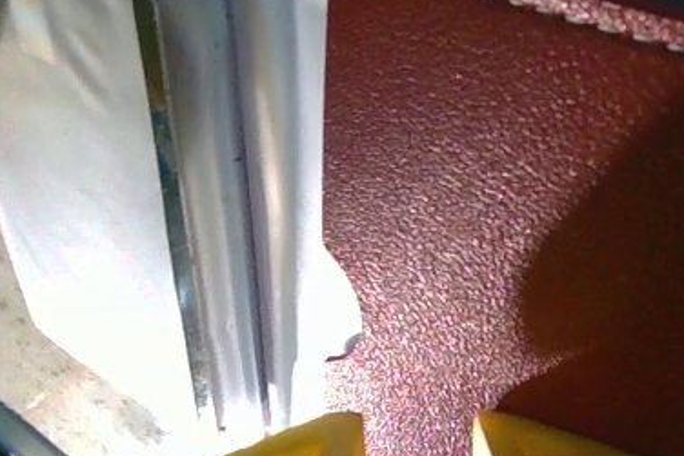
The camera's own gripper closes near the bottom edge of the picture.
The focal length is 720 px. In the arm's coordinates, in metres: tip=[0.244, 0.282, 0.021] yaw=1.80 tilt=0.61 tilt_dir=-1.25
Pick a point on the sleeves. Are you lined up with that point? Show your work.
Sleeves: at (162, 158)
Going straight down, the gripper lands at: (441, 421)
Gap right in the image ≈ -0.042 m
Gap up in the image ≈ 0.030 m
Image right, in the arm's axes = (cos(yaw), sin(yaw)) = (cos(1.80), sin(1.80)) = (-0.227, 0.974)
Image up, in the arm's axes = (-sin(yaw), cos(yaw)) = (-0.974, -0.227)
Move = gap right × image right + gap up × image up = -0.042 × (-0.227, 0.974) + 0.030 × (-0.974, -0.227) = (-0.020, -0.048) m
Target = tip + move = (0.244, 0.282) + (-0.020, -0.048) = (0.224, 0.234) m
Distance to move = √((-0.020)² + (-0.048)²) = 0.052 m
Lined up (within 0.02 m)? 0.052 ≥ 0.02, so no
